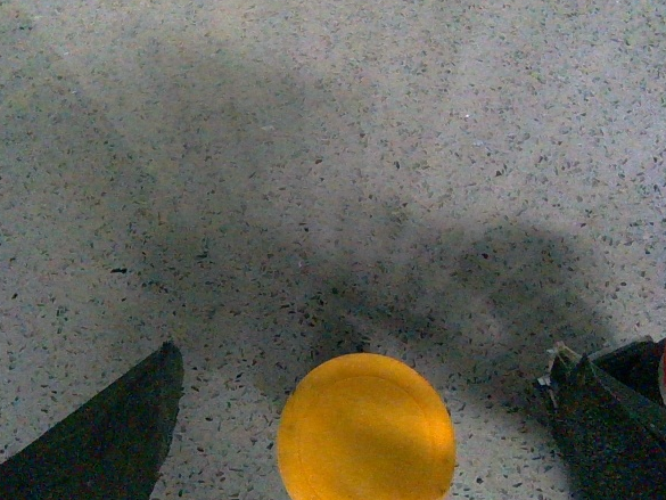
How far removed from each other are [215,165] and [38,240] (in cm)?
8.4

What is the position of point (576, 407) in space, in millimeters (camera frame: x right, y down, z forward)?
(49, 31, 90)

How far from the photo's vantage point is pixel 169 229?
19.6 centimetres

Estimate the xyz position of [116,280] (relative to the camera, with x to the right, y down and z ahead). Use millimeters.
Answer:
(-90, 13, 186)

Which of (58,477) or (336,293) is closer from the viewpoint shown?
(58,477)

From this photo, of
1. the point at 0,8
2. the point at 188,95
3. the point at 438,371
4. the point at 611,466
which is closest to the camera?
the point at 611,466

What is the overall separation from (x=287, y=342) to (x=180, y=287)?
0.050 m

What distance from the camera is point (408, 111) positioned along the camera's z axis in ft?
0.723

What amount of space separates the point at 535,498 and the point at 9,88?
0.994 feet

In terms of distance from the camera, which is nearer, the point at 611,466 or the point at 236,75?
the point at 611,466

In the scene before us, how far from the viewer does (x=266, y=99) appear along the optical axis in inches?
8.92

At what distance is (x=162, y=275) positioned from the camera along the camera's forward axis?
0.187 metres

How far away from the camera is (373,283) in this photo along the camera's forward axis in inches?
7.21

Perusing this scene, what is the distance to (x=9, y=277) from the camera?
0.188 metres

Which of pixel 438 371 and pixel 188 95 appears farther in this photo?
pixel 188 95

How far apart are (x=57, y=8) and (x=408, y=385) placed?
296 mm

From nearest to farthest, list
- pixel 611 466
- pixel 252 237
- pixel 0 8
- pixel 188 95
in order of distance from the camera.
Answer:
pixel 611 466 → pixel 252 237 → pixel 188 95 → pixel 0 8

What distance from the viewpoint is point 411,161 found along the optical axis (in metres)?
0.208

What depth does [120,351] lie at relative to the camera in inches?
6.79

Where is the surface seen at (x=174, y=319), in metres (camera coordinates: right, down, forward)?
(-0.063, 0.028, 0.178)

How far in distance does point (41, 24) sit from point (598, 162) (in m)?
0.302

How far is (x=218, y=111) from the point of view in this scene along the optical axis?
22.4 centimetres
